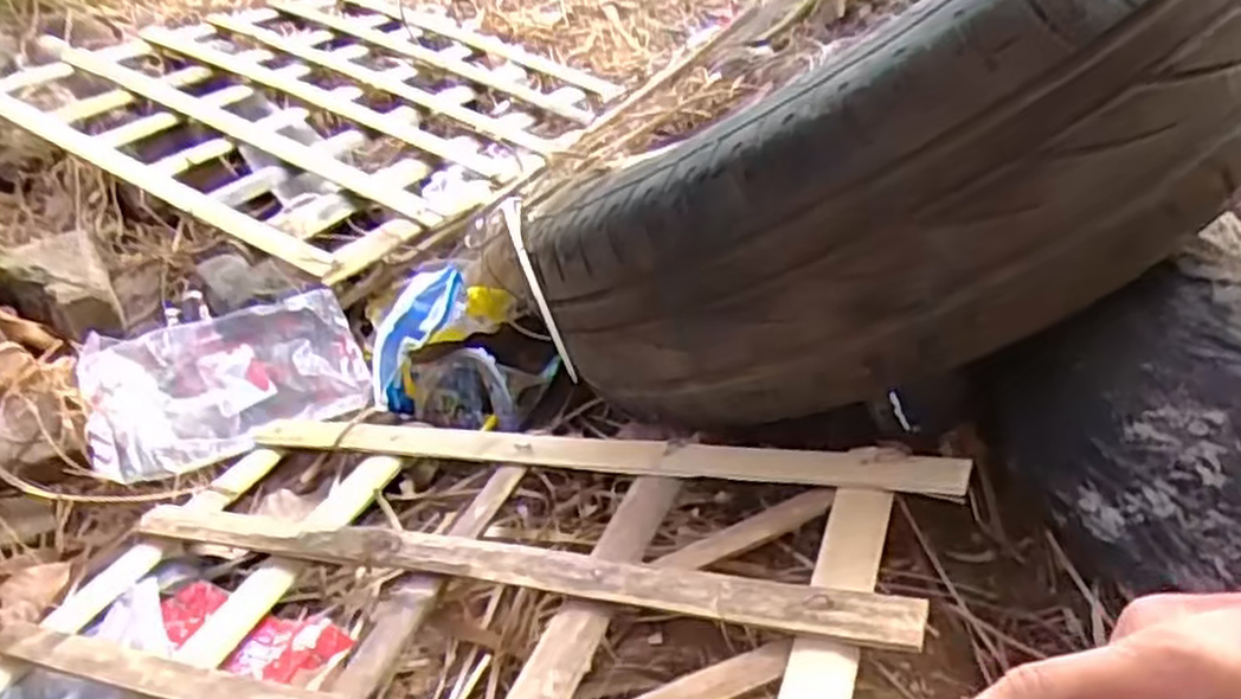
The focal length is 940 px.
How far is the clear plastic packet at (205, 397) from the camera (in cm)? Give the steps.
Edges: (85, 424), (369, 367)
Real span ≈ 24.2 cm
Apparent span = √((369 − 85)² + (424 − 367)²) = 290 px
Depth = focal length × real span / apparent span = 940 × 24.2 / 290 = 78.4 cm
